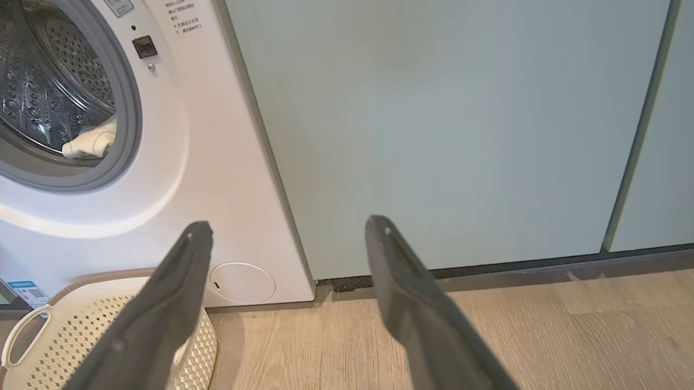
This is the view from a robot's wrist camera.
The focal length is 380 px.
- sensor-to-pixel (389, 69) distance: 14.9 inches
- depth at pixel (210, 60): 14.2 inches
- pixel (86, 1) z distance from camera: 13.1 inches
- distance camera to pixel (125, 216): 20.1 inches
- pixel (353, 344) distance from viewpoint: 22.6 inches
